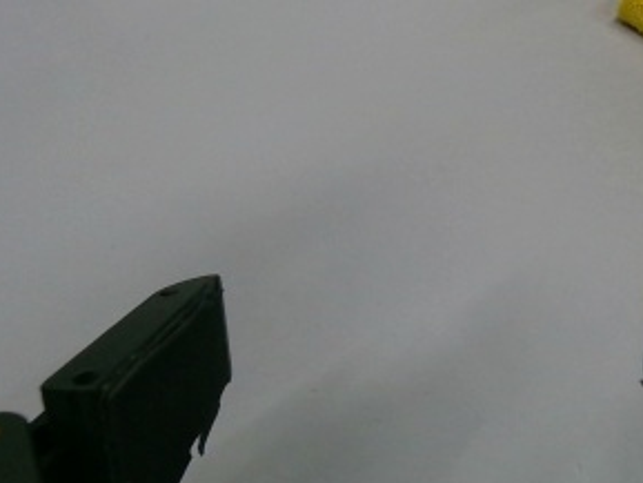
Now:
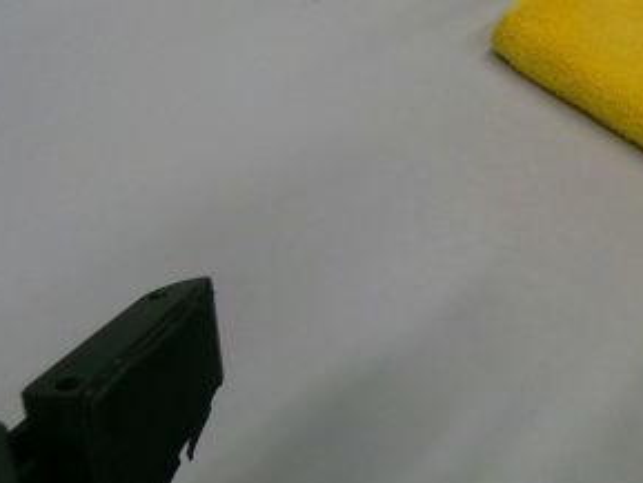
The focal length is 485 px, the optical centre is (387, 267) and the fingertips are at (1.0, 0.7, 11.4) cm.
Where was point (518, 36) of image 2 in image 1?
out of view
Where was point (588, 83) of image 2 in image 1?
out of view
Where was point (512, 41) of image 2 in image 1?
[642, 9]
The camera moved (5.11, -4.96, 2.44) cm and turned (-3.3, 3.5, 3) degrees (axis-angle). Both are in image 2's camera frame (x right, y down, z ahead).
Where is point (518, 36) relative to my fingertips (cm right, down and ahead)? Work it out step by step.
Match in image 1: out of view, so can't triangulate
Depth by eye ≈ 21.7 cm
Right of the camera = (x - centre x) · depth / focal length = (518 - 387) · 21.7 / 485 = 5.9 cm
Down from the camera = (y - centre y) · depth / focal length = (36 - 267) · 21.7 / 485 = -10.3 cm
Offset = (right, down, depth) - fingertips = (5.9, -10.3, 21.7) - (1.0, 0.7, 11.4) = (4.9, -11.0, 10.3) cm
Would closing now pinch that exact spot? no
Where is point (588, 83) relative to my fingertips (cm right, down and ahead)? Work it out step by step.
Match in image 1: out of view, so can't triangulate
Depth by eye ≈ 20.4 cm
Right of the camera = (x - centre x) · depth / focal length = (588 - 387) · 20.4 / 485 = 8.5 cm
Down from the camera = (y - centre y) · depth / focal length = (83 - 267) · 20.4 / 485 = -7.7 cm
Offset = (right, down, depth) - fingertips = (8.5, -7.7, 20.4) - (1.0, 0.7, 11.4) = (7.5, -8.4, 9.0) cm
Would closing now pinch that exact spot? no
